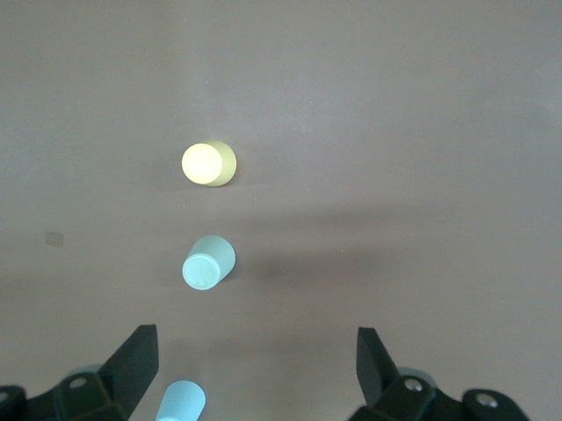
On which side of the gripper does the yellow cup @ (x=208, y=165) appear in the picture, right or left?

left

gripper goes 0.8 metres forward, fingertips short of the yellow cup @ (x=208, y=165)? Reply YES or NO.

NO.

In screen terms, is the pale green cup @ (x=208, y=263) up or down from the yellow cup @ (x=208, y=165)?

down

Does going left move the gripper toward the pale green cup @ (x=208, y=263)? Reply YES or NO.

YES.

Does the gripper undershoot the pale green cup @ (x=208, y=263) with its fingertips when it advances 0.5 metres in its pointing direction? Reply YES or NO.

NO.

